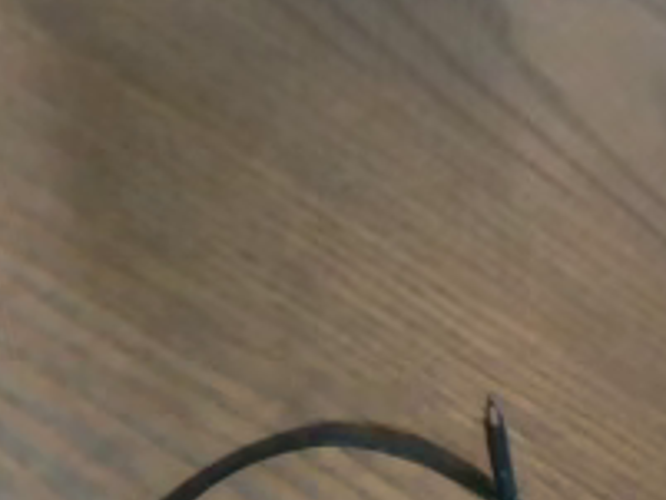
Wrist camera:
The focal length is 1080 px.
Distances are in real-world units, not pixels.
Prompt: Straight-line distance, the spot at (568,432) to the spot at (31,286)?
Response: 20.1 cm.

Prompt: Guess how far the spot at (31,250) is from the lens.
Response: 33.9 cm.

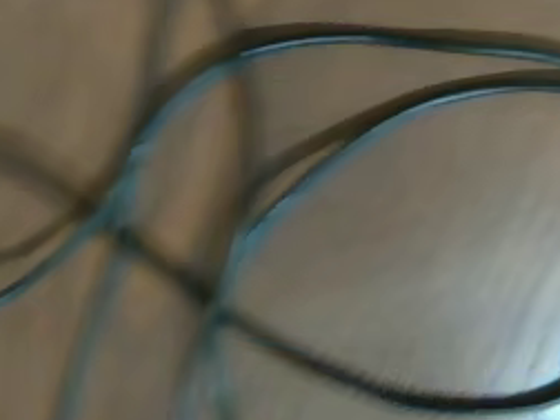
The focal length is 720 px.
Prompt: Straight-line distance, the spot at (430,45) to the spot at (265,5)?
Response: 5.9 cm.

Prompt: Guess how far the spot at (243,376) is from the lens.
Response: 27.6 cm.

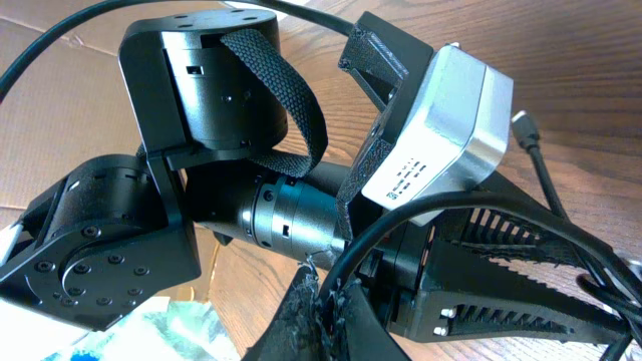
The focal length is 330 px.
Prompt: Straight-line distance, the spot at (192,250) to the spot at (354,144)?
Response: 36.4 cm.

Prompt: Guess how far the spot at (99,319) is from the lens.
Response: 16.1 cm.

